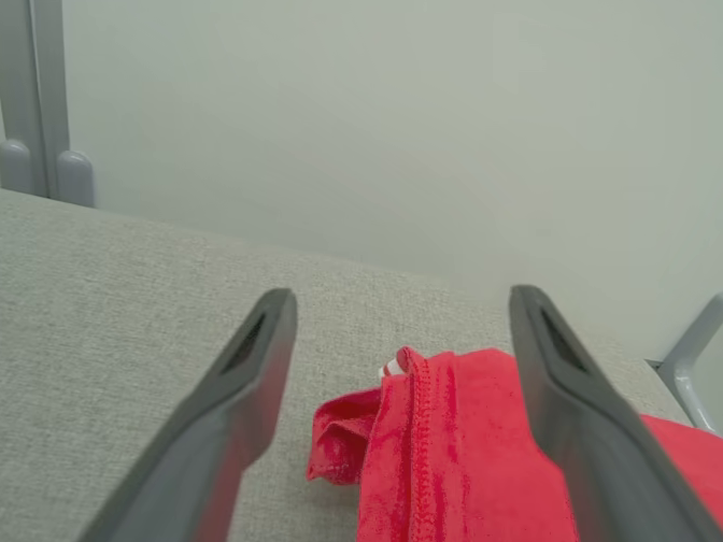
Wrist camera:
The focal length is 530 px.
Figure out the depth difference between the spot at [223, 74] and the closer garment at [444, 499]
Reply in plain English.
The range offset of the spot at [223, 74] beyond the garment at [444, 499] is 43cm.
How far into the scene is the spot at [185, 480], counting from the camera? Reply in plain English.
The spot at [185, 480] is at a depth of 7cm.
Let me know the depth of the spot at [711, 216]. Reply in plain English.
From where the picture was taken, the spot at [711, 216] is about 71cm away.
The spot at [61, 267] is how far from the camera? Reply in plain English.
The camera sees the spot at [61, 267] at a depth of 30cm.
Depth estimate for the spot at [40, 396], please. Reply in plain English.
The spot at [40, 396] appears at a camera distance of 23cm.
I'm wondering how far the spot at [185, 480] is from the garment at [444, 499]. Reply in plain English.
The 3D distance between the garment at [444, 499] and the spot at [185, 480] comes to 12cm.
How far does the spot at [238, 22] lie from the point of view of this shot? Reply in plain English.
As far as I can tell, the spot at [238, 22] is 56cm from the camera.
